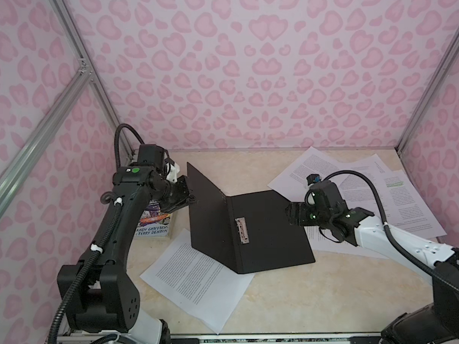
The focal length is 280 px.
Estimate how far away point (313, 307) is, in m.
0.827
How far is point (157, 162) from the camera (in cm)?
68.1
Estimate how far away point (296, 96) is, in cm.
107.8
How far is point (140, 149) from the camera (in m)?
0.664
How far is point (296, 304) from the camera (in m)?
0.832
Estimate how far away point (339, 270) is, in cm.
89.7
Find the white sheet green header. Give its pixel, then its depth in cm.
(412, 212), 103.0 cm
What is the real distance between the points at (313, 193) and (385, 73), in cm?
59.5
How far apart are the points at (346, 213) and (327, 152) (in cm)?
61.0
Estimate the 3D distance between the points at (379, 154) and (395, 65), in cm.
37.9
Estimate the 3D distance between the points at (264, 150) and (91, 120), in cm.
67.0
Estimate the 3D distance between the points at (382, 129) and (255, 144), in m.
0.546
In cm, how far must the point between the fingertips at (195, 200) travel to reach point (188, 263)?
22.7
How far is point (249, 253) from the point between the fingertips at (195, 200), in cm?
25.7
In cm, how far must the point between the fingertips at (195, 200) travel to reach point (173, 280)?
26.7
